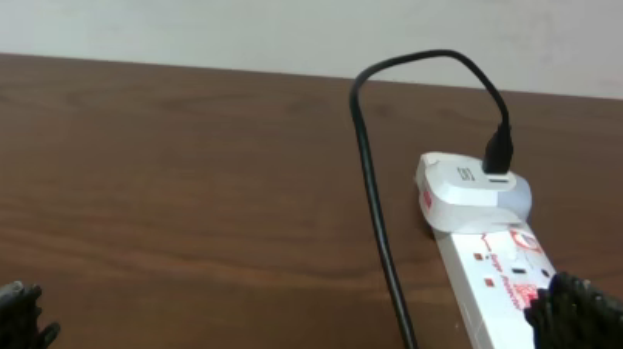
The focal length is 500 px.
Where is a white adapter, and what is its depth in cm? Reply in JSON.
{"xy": [475, 203], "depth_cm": 32.9}
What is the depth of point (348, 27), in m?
0.57
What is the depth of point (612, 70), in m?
0.58
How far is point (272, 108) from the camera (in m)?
0.52
